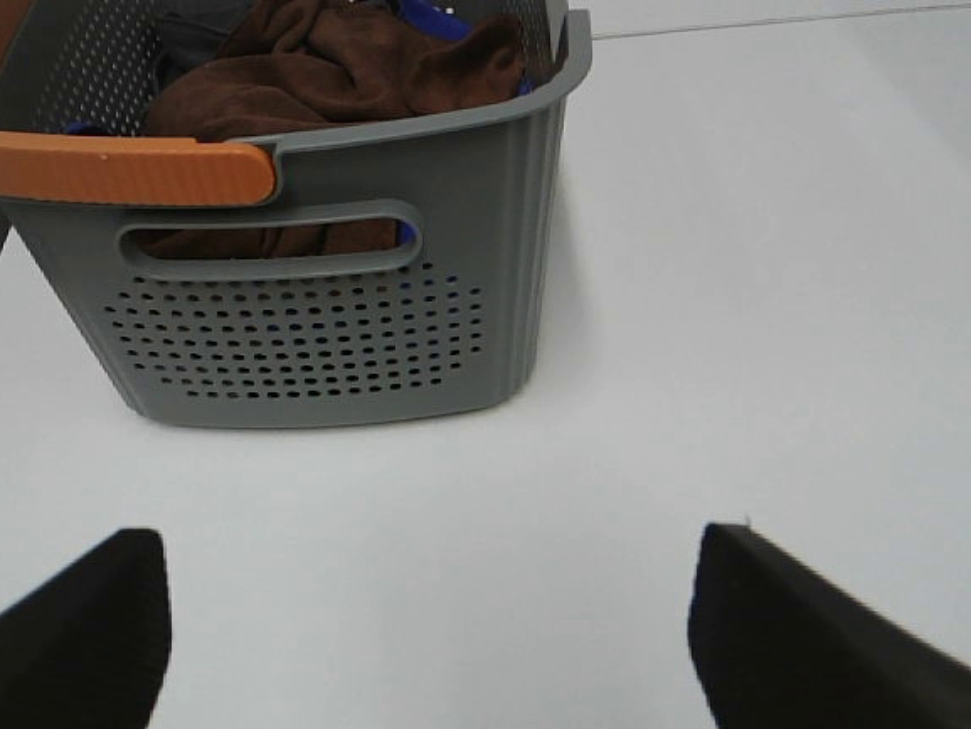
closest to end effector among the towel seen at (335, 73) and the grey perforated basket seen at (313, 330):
the grey perforated basket
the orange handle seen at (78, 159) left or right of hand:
left
